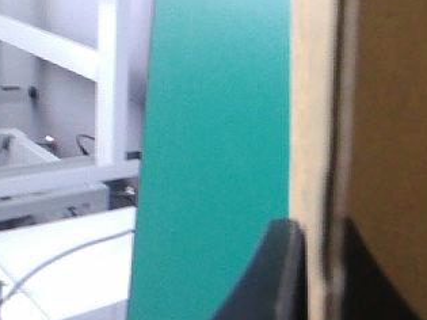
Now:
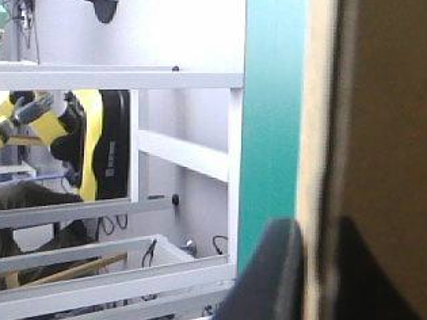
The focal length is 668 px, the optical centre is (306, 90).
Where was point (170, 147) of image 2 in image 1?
[27, 35]
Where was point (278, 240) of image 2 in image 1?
on the gripper
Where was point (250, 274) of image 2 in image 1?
on the gripper
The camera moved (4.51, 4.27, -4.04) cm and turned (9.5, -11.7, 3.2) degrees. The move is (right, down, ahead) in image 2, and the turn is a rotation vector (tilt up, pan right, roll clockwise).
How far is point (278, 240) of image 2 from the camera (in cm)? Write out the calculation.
Same point in image 1: it moves with the camera, so can't triangulate
Depth ≈ 10.5 cm
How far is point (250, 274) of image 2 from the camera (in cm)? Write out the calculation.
Same point in image 1: it moves with the camera, so can't triangulate
Depth ≈ 9.5 cm
